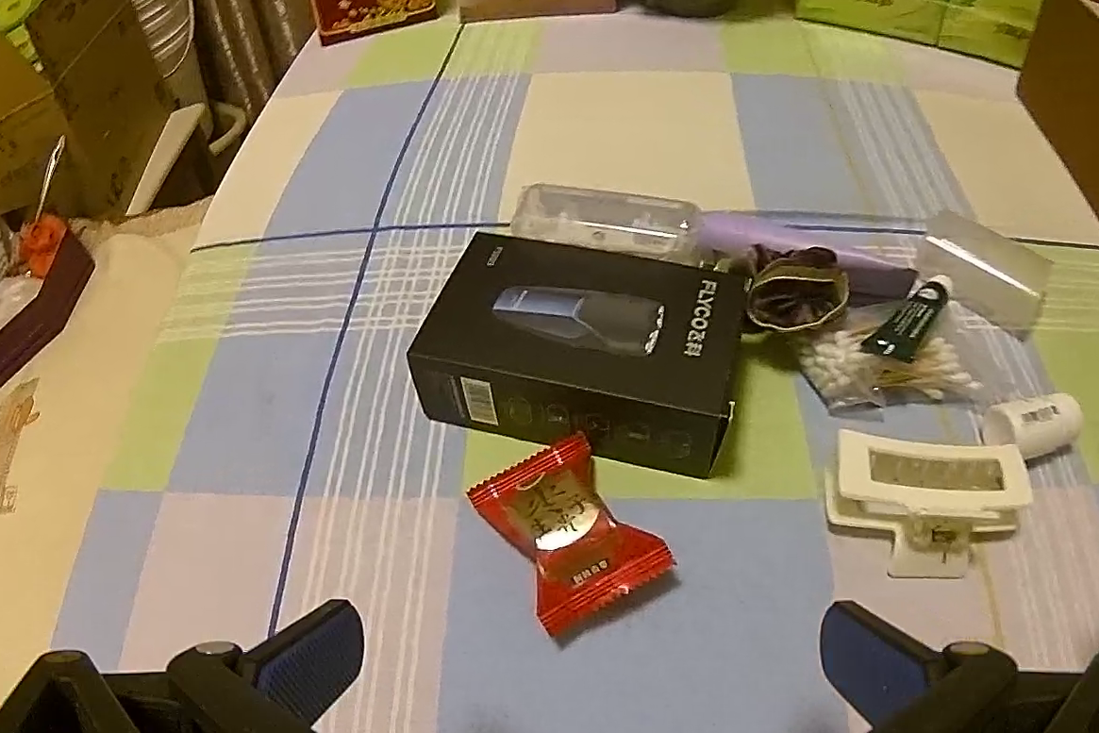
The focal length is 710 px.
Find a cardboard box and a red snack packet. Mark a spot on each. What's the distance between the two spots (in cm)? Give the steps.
Cardboard box: pixel (541, 340), depth ≈ 27.6 cm
Red snack packet: pixel (546, 506), depth ≈ 25.4 cm
Gap in the image plane ≈ 6.3 cm
Depth gap = 27.6 - 25.4 = 2.2 cm
Straight-line distance = √(gap in the image plane² + depth gap²) = √(6.3² + 2.2²) = 6.7 cm
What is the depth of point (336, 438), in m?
0.307
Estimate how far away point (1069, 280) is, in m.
0.356
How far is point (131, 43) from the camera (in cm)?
94.2
